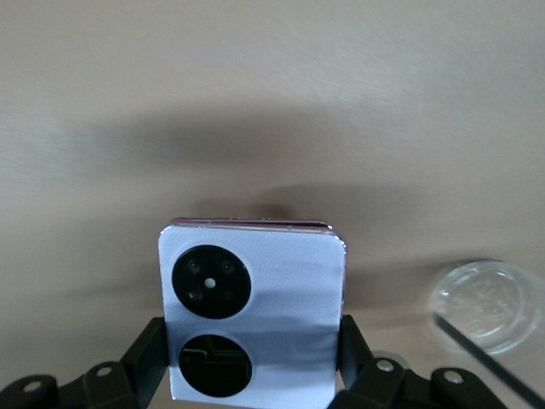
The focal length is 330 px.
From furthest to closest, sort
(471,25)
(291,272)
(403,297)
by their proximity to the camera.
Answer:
(403,297) > (471,25) > (291,272)

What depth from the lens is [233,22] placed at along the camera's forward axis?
16.3cm

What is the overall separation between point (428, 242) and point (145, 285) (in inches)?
6.78

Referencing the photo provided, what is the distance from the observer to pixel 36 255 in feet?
0.657

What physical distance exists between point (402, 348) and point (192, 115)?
0.190 m

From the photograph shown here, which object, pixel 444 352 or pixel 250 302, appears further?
pixel 444 352

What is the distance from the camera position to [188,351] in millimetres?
141

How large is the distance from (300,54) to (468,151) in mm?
103

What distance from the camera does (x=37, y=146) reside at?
0.183 m

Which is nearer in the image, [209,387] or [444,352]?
[209,387]

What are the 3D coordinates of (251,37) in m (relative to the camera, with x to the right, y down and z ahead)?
(-0.012, -0.085, 0.165)

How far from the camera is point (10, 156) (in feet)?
0.607

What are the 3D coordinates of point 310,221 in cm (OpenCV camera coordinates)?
(1.5, 0.7, 13.5)

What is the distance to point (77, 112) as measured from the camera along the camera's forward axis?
17.8 centimetres

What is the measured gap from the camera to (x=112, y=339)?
21.4 cm

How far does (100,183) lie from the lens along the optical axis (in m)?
0.187

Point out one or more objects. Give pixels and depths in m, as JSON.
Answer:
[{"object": "phone", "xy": [252, 299], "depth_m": 0.134}]

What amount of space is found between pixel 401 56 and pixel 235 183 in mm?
108
